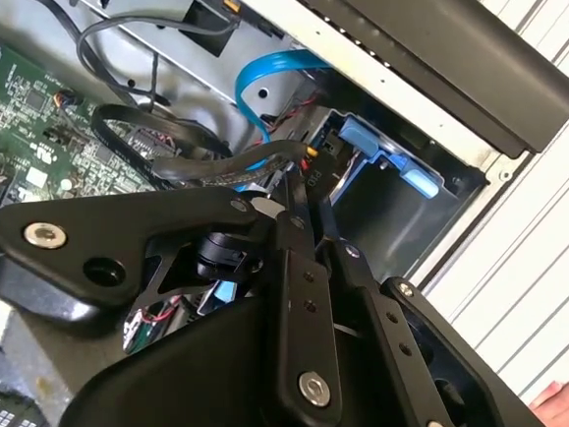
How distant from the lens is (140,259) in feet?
0.25

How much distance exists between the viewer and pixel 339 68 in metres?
0.14

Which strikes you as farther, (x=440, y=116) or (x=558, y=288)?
(x=558, y=288)

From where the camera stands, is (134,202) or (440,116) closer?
(134,202)

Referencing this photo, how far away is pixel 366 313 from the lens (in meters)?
0.09

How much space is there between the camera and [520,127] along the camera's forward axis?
0.475 ft

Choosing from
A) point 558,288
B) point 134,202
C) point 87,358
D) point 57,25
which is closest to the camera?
point 87,358

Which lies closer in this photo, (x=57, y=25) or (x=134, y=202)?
(x=134, y=202)

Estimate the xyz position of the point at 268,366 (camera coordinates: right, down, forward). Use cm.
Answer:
(-0.3, 2.7, 6.9)

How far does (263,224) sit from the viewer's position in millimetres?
123

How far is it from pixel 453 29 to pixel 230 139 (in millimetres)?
198

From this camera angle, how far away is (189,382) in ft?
0.21

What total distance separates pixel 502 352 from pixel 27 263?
16.40 inches

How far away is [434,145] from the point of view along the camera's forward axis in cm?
15.8

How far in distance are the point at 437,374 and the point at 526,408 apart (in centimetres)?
2.1

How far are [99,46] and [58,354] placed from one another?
0.28m

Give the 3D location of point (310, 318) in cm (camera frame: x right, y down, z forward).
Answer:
(0.5, 2.2, 8.1)

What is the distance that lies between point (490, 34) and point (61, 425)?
167 millimetres

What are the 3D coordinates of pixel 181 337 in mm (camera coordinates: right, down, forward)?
(-19, 23, 72)

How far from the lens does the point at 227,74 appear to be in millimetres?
208

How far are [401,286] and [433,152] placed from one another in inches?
2.69

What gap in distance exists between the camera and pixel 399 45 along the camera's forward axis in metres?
0.14

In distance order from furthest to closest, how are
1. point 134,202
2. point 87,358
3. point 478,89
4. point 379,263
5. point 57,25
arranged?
point 57,25, point 379,263, point 478,89, point 134,202, point 87,358
